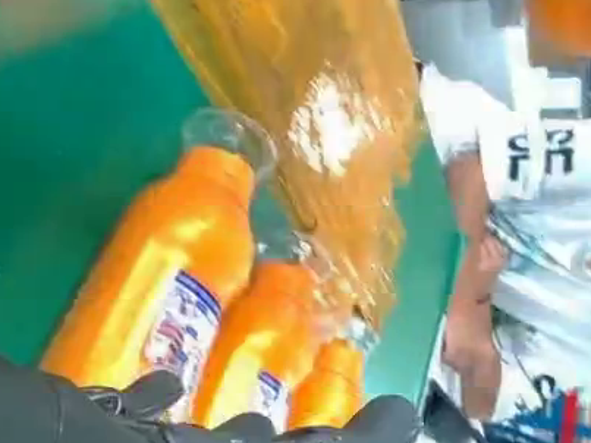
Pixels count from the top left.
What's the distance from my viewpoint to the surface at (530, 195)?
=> The range from the camera to the surface at (530, 195) is 1091 millimetres.
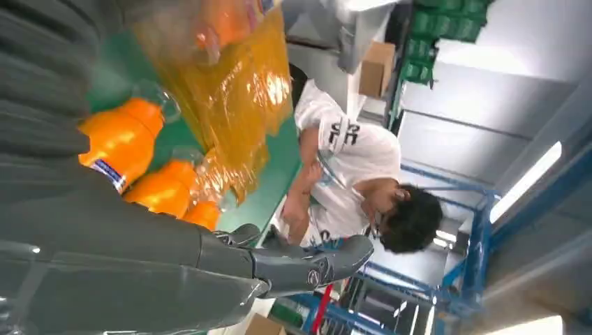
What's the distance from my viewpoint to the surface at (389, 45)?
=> The range from the camera to the surface at (389, 45) is 1588 millimetres.
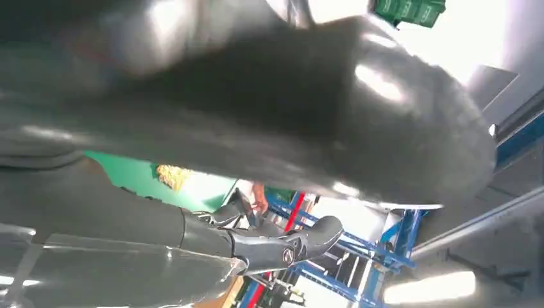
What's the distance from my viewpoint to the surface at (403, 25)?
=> The range from the camera to the surface at (403, 25) is 3341 millimetres.
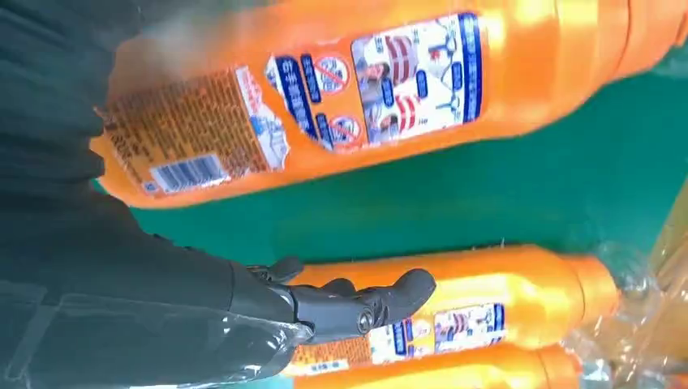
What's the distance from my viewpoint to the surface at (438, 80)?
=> The range from the camera to the surface at (438, 80) is 141 millimetres.
